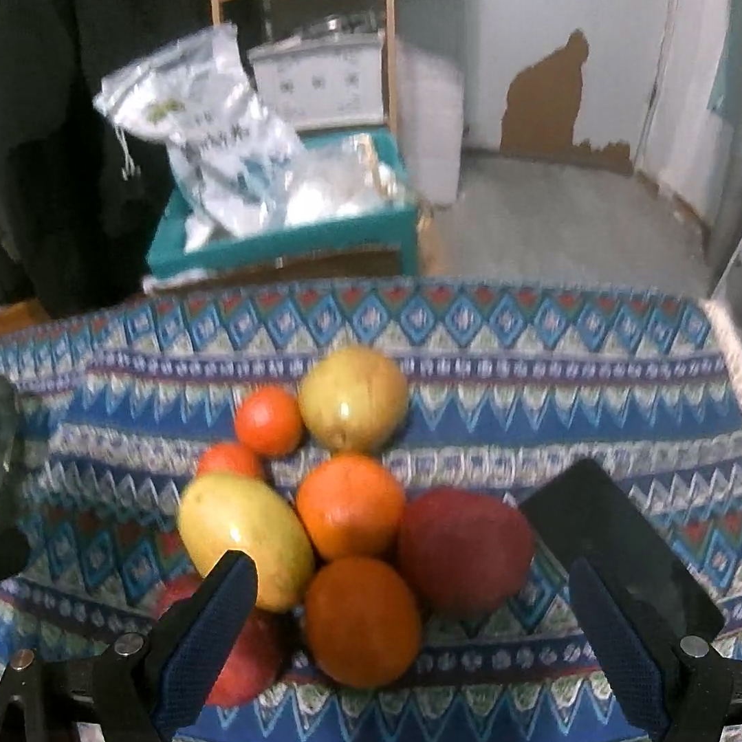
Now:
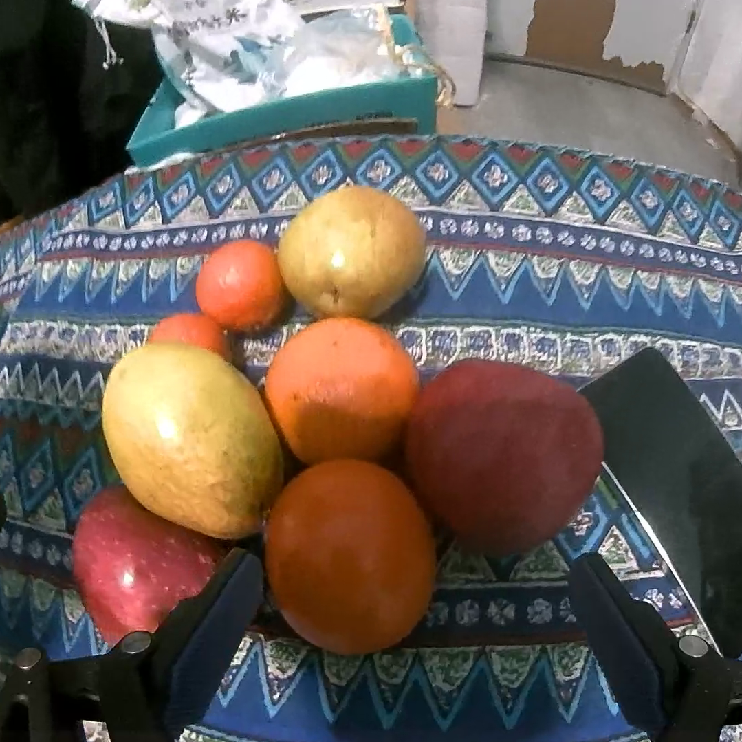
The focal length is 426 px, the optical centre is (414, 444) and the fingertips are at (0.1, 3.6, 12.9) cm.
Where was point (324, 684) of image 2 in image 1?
[342, 716]
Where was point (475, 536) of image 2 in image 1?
[448, 608]
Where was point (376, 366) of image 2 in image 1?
[376, 494]
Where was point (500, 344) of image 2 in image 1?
[467, 465]
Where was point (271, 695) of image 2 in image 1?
[302, 726]
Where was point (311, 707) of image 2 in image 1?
[333, 733]
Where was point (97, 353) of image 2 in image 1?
[147, 463]
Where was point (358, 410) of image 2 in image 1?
[364, 525]
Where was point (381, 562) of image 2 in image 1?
[383, 625]
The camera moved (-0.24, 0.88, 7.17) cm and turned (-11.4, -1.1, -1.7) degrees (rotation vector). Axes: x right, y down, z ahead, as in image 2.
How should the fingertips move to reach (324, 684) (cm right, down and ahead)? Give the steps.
In image 1: (342, 716)
Lens distortion: too large to triangulate
Depth ~ 14.9 cm
Right of the camera ~ -3.6 cm
Down from the camera ~ 9.7 cm
Offset = (right, down, depth) - fingertips = (-3.6, 9.7, 14.9) - (0.1, 3.6, 12.9) = (-3.7, 6.1, 2.0) cm
If I closed now, would that point be between the fingertips? no
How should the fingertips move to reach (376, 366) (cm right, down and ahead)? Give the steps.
In image 1: (376, 494)
Lens distortion: small
Without the rotation = (376, 494) rotated by (11.4, 1.1, 1.7) degrees = (384, 408)
Shift in y = 408 - 366 = 42 px
Pixels from centre = 408 - 444 = -36 px
Depth = (focal length * move down - pixels from centre * move ahead) / shift = (426 * 0.88 - (-36) * 7.17) / 42 = (374.88 - (-258.12)) / 42 = 633 / 42 = 15.1 cm
Right of the camera = (x - centre x) * depth / focal length = (376 - 414) * 15.1 / 426 = -1.3 cm
Down from the camera = (y - centre y) * depth / focal length = (366 - 444) * 15.1 / 426 = -2.8 cm
Offset = (right, down, depth) - fingertips = (-1.3, -2.8, 15.1) - (0.1, 3.6, 12.9) = (-1.4, -6.4, 2.2) cm
If I closed now, would that point be between the fingertips? no
